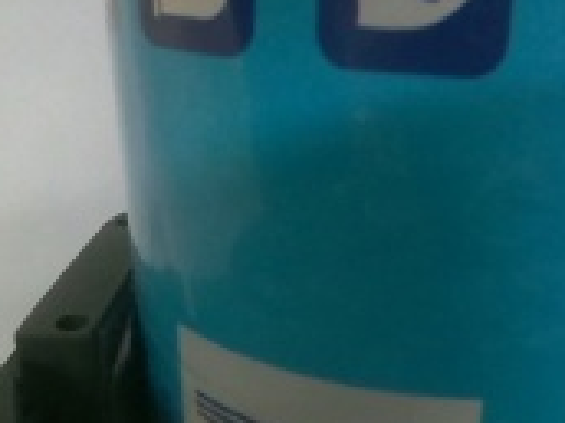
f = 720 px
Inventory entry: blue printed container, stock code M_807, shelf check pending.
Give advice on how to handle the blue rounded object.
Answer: Grip it evenly around its curved sides, using only gentle pressure until you know how firm it is.
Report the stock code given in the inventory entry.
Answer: The stock code in the entry is M_807.
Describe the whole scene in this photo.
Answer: A rounded blue surface, apparently a container, fills most of the close-up view, with dark blue rounded panels at the top and a pale rectangular patch with dark lines at the bottom. A dark part with a small hole in it sits at the lower left. The background behind them is plain and pale grey.
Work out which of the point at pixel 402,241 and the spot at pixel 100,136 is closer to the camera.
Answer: point at pixel 402,241
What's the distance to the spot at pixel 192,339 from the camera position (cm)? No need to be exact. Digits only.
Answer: 7
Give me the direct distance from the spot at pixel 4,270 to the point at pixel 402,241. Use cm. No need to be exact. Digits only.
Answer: 14
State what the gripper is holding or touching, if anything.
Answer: Possibly the blue container; contact is unclear.
